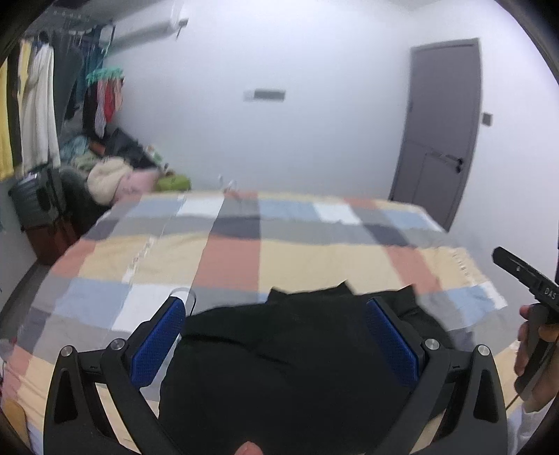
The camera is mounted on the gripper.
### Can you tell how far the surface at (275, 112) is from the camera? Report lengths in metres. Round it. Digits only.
1.6

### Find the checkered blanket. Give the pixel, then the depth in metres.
(244, 252), 0.7 m

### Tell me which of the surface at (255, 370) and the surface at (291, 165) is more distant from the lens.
surface at (291, 165)

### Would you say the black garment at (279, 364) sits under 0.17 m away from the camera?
nope

